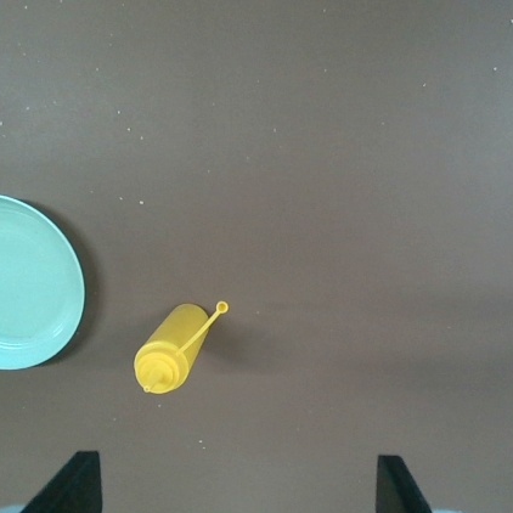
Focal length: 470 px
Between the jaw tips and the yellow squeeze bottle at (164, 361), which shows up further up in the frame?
The yellow squeeze bottle at (164, 361)
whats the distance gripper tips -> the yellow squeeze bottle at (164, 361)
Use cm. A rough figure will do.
Approx. 25 centimetres
